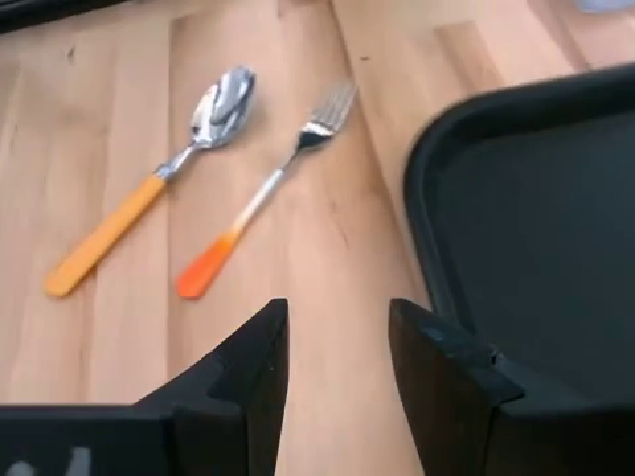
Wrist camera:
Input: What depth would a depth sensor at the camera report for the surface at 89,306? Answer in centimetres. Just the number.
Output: 24.1
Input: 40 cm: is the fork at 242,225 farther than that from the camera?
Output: No
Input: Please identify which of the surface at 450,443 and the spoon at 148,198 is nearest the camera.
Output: surface at 450,443
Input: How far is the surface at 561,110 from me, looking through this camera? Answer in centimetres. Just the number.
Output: 25.0
